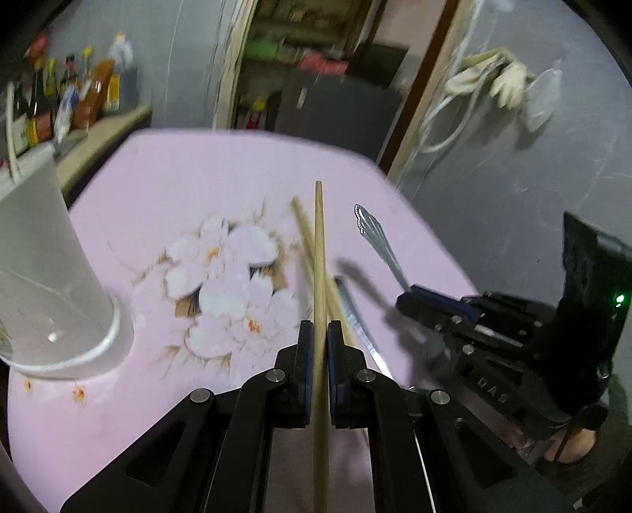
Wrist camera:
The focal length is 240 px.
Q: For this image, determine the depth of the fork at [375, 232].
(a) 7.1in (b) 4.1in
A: (a) 7.1in
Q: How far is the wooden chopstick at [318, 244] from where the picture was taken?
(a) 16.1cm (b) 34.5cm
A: (a) 16.1cm
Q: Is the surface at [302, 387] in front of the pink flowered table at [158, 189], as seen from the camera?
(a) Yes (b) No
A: (a) Yes
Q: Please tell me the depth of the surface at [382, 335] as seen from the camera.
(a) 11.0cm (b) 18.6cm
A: (b) 18.6cm
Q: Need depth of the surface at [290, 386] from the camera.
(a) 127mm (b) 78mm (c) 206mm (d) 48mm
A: (b) 78mm
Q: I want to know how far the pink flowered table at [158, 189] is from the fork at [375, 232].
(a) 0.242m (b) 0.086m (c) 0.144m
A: (a) 0.242m
